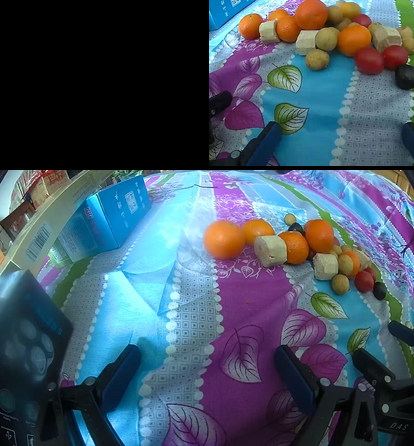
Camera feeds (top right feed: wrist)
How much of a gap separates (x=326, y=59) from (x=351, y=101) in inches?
2.08

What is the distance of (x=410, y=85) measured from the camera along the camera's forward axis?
10.6cm

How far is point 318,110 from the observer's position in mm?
113

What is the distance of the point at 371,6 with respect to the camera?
23.0 cm

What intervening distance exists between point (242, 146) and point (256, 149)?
44 millimetres

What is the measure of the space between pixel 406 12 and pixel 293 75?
0.243 meters

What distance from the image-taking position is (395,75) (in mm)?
117

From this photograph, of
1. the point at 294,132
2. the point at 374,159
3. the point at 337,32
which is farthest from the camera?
the point at 337,32

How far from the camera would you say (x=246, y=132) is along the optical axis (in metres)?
0.111

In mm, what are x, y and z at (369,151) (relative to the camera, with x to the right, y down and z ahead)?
(38, 48, 84)

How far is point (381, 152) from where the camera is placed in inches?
3.23

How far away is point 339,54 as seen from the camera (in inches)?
6.19

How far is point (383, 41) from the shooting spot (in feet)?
0.434

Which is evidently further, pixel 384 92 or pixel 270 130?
pixel 384 92

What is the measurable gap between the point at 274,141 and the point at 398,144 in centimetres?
8.9

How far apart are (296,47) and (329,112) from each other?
0.275 ft

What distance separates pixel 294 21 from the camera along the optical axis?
16.8 cm

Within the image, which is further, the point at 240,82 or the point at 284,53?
the point at 284,53

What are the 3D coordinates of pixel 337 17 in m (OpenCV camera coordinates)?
(0.030, -0.085, 0.168)

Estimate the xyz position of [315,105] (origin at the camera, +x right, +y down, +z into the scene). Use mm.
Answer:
(3, 18, 117)

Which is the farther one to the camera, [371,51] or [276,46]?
[276,46]

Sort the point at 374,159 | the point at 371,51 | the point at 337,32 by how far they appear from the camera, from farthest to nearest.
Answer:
the point at 337,32 → the point at 371,51 → the point at 374,159

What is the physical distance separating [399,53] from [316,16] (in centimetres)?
9.8
